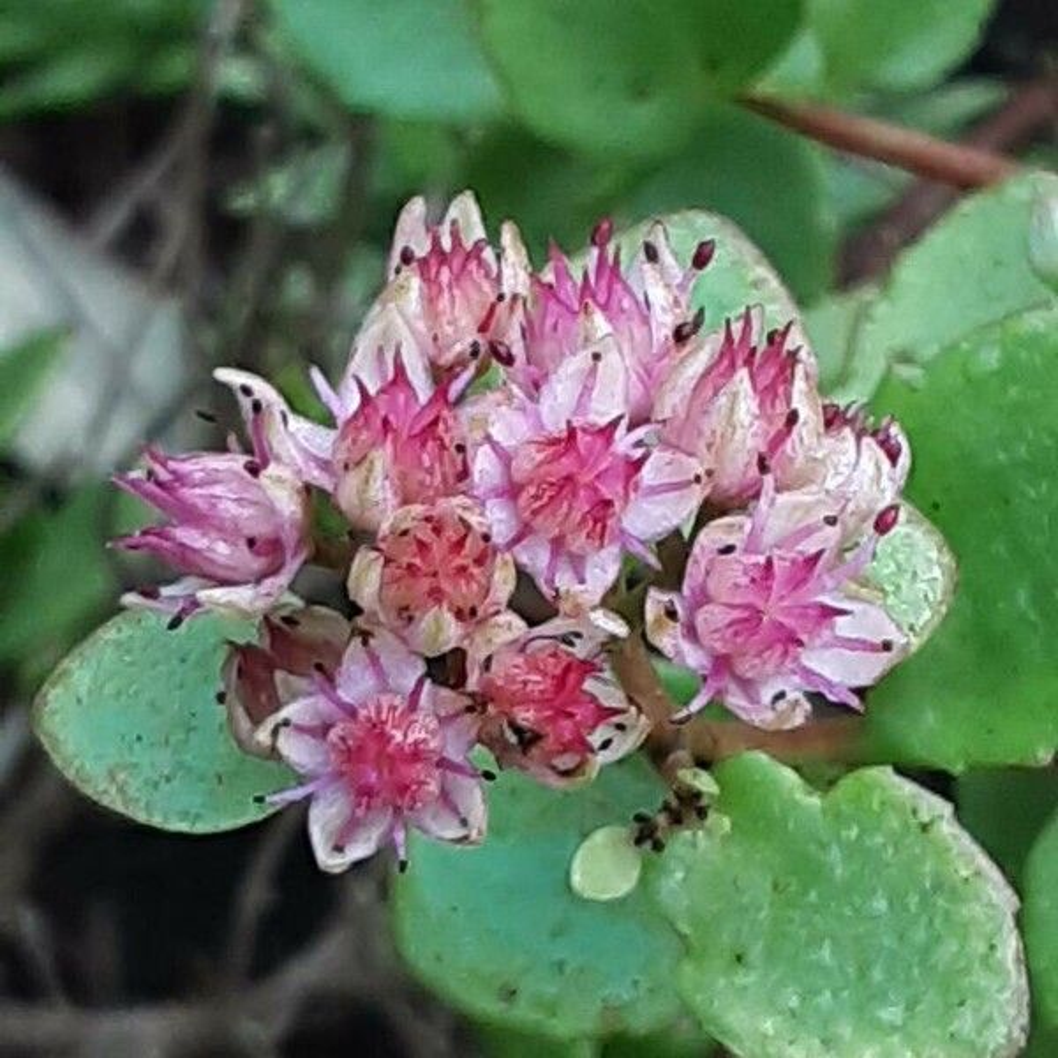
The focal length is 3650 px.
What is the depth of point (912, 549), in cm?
19.1
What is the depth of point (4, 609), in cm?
27.1
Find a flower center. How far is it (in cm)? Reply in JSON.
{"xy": [575, 487], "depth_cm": 17.8}
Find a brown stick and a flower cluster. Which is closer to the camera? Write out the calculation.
Brown stick: at (887, 141), depth ≈ 24.4 cm
Flower cluster: at (526, 531), depth ≈ 17.9 cm
Depths: 17.9 < 24.4
Closer: flower cluster
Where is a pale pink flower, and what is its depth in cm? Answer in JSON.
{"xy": [579, 480], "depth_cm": 17.8}
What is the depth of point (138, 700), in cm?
19.6
